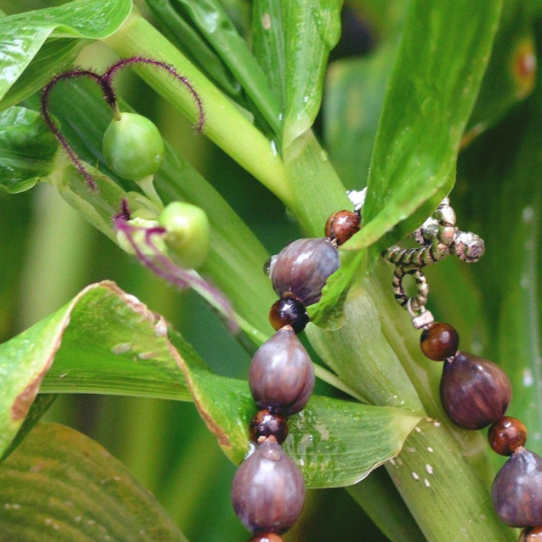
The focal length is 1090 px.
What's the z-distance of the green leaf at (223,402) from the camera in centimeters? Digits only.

11.9

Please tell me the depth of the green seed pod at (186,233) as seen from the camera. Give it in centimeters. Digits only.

10.9

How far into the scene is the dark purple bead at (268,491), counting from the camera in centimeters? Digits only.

11.5

